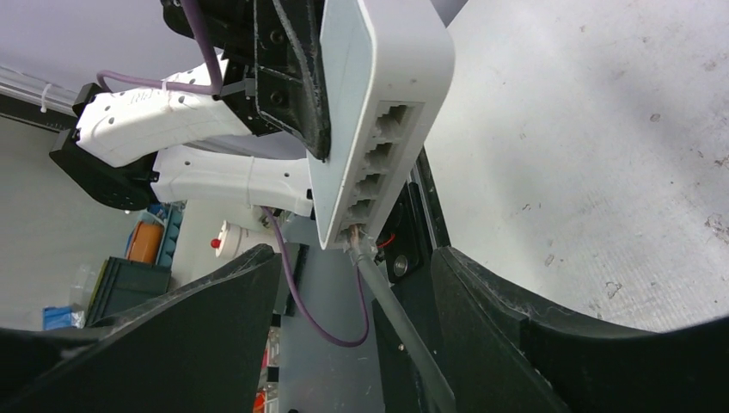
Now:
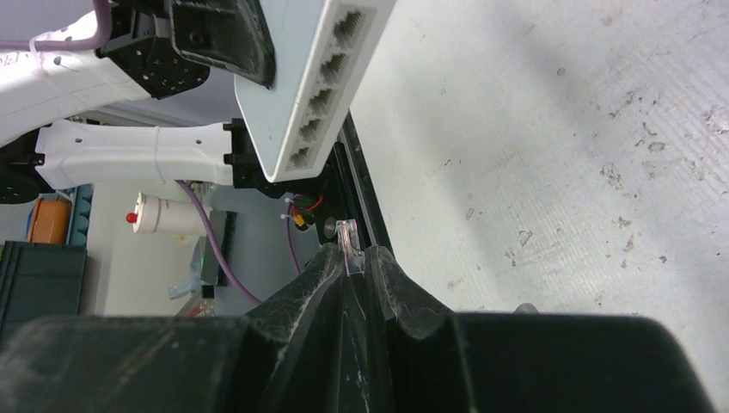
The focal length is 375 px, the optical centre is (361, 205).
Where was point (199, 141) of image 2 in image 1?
[286, 174]
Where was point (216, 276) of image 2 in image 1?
[284, 305]
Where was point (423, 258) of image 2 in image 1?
hidden
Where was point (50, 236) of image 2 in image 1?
[143, 256]
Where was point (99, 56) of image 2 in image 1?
[215, 98]
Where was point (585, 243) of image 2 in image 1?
[686, 300]
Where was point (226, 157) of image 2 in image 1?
[308, 191]
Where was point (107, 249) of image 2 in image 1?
[187, 272]
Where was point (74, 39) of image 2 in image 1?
[196, 83]
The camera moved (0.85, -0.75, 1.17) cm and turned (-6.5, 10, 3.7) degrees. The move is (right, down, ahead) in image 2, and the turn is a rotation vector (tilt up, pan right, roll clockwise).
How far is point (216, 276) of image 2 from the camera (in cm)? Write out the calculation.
Match in image 1: (284, 305)
Lens distortion: small
Corrected for the turn = (284, 305) rotated by (6.5, -10, -3.7) degrees = (221, 271)
Shift in x = 221 - 216 = 5 px, too small to triangulate
Estimated depth ≈ 81.5 cm
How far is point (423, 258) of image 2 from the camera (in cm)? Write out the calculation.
Match in image 1: hidden, so can't triangulate
Estimated depth ≈ 39.7 cm
